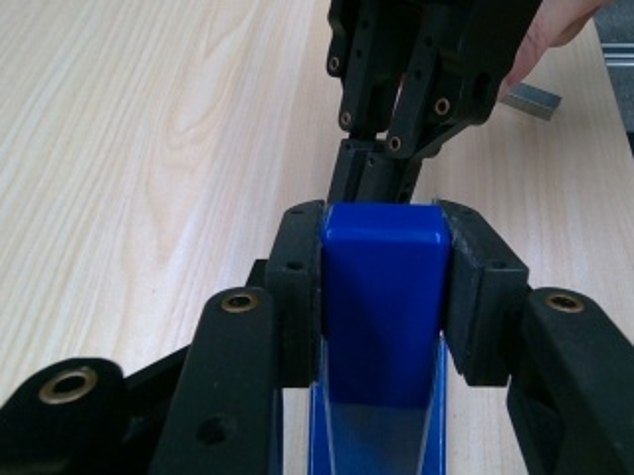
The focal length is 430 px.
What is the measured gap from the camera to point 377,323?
0.08 metres

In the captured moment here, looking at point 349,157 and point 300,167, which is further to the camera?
point 300,167

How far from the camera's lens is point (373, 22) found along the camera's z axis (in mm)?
146

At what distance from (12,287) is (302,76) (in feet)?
0.67

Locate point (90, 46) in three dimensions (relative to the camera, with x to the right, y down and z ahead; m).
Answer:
(-0.167, -0.142, 0.330)

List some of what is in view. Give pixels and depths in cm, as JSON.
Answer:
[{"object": "stapler", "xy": [385, 297], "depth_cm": 7.7}]

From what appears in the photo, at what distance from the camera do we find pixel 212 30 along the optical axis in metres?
0.32

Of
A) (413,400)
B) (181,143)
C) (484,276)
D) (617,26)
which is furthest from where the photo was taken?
(617,26)

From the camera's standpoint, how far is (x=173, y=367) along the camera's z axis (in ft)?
0.21

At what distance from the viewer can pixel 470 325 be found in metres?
0.07

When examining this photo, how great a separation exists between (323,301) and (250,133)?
0.20 meters

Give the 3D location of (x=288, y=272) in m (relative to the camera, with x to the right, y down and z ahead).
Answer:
(-0.004, 0.005, 0.067)

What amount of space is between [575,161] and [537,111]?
0.04 metres

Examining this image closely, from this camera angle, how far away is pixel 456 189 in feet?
0.73

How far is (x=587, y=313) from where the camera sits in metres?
0.06

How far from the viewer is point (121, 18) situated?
0.34 meters

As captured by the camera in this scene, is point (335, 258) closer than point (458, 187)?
Yes

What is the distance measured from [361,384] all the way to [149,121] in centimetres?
24.9
